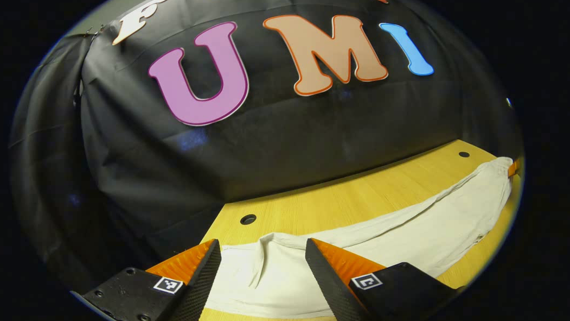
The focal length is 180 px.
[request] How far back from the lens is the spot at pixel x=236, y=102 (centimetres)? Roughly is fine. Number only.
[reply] 42
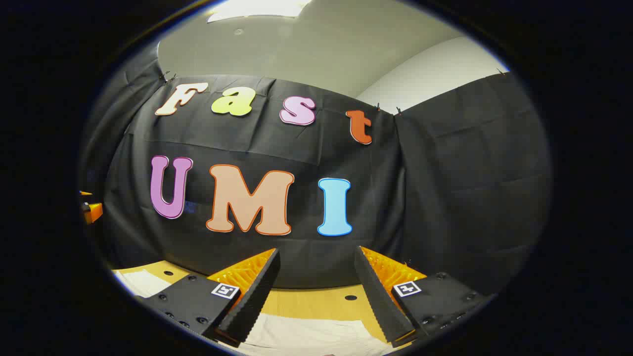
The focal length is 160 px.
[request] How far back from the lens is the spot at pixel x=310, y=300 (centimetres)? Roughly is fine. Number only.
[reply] 51
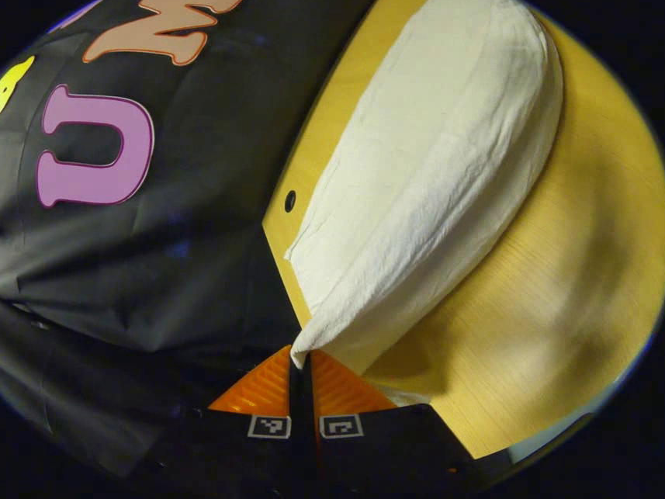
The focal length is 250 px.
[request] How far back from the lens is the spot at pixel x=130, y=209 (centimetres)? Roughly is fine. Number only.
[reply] 43
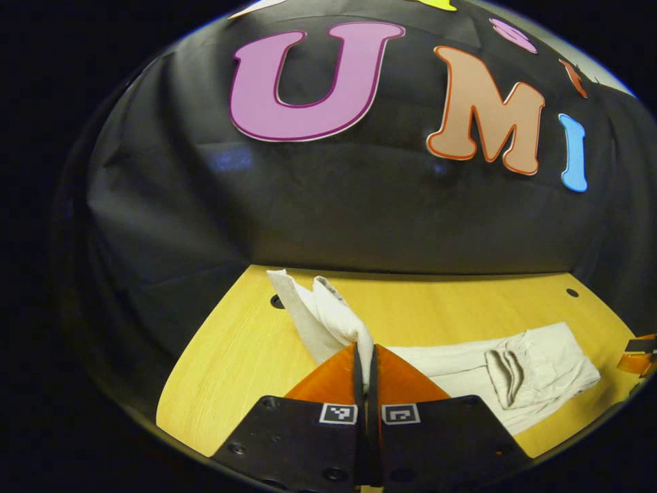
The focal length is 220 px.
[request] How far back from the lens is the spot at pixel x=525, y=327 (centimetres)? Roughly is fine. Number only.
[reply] 29
